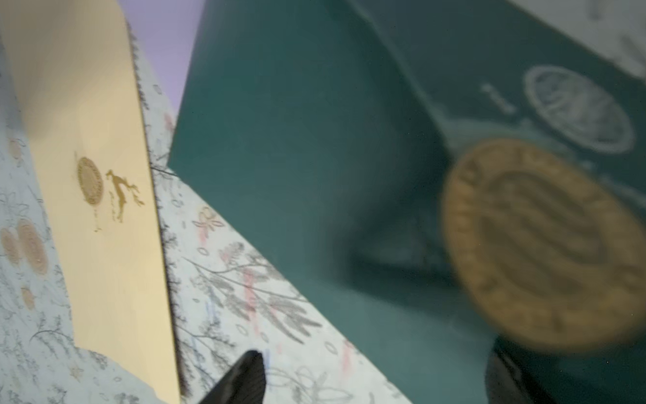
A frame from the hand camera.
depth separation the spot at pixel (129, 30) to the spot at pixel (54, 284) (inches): 4.6
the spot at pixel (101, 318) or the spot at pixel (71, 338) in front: spot at pixel (101, 318)
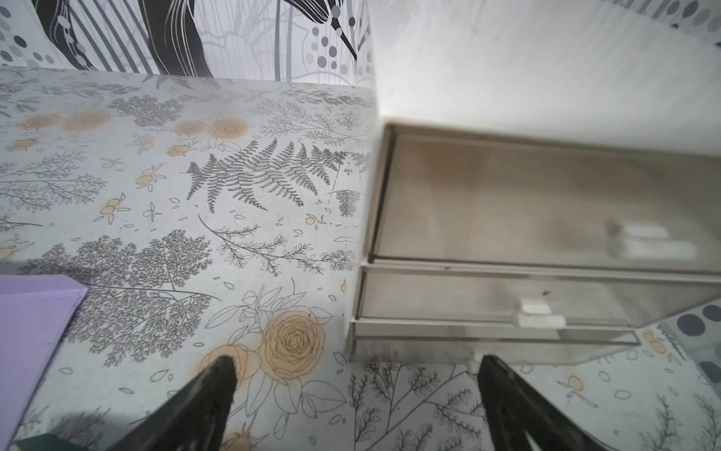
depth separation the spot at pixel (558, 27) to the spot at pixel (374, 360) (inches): 1.9
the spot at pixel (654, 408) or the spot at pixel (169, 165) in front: spot at pixel (654, 408)
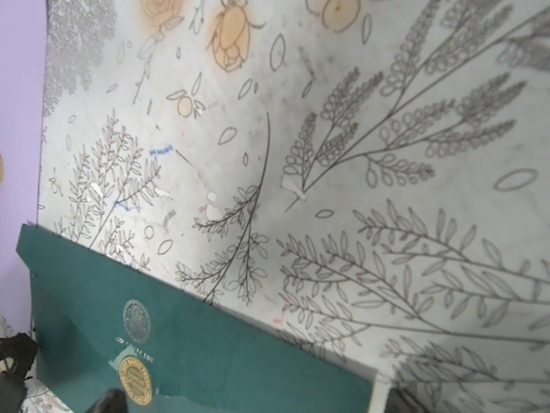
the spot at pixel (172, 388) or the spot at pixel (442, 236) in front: spot at pixel (442, 236)
